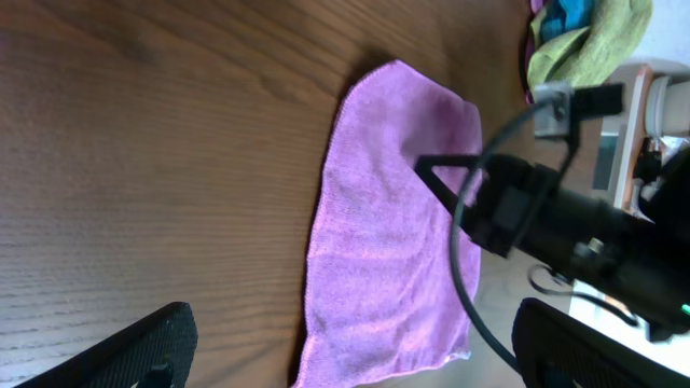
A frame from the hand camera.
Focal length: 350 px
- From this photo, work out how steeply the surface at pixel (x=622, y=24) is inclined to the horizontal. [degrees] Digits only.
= 21
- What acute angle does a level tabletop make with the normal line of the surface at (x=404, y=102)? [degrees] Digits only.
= 84
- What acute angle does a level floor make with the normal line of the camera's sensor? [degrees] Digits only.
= 48
